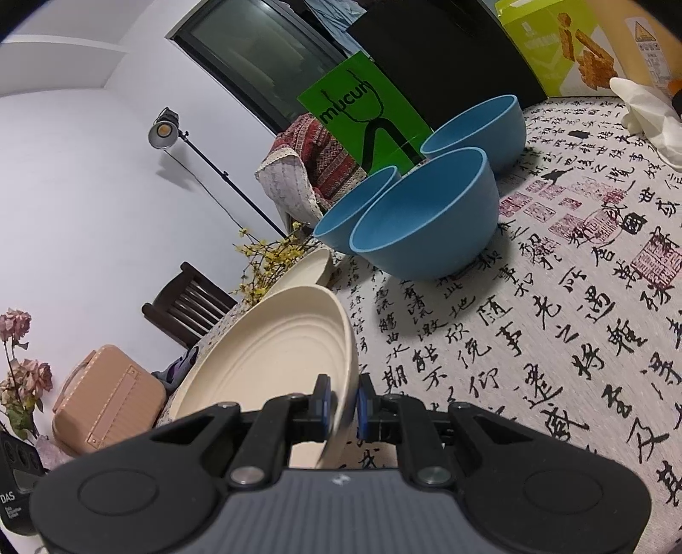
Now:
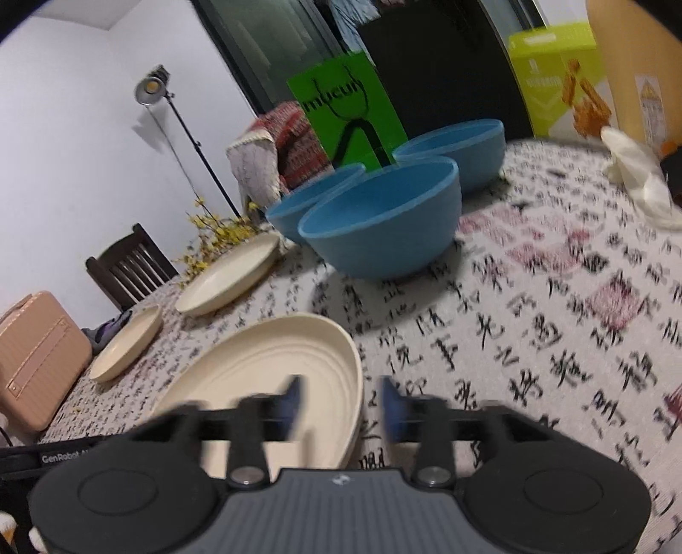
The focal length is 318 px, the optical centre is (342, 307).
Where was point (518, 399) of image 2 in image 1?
[582, 373]
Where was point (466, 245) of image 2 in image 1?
[511, 228]
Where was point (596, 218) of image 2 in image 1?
[625, 175]
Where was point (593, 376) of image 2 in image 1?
[647, 339]
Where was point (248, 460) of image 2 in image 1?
on the gripper
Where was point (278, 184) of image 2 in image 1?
[314, 196]
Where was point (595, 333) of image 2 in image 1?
[644, 296]
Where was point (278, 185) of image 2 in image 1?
[314, 197]
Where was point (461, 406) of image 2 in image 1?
[532, 388]
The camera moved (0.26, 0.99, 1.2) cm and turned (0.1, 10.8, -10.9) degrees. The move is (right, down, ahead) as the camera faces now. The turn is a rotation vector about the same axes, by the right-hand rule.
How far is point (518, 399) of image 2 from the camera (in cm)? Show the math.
In image 1: (582, 373)
Lens distortion: too large to triangulate
Estimated depth ≈ 14.2 cm
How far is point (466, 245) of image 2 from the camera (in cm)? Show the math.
In image 1: (511, 228)
Lens distortion: too large to triangulate
Estimated depth ≈ 27.6 cm
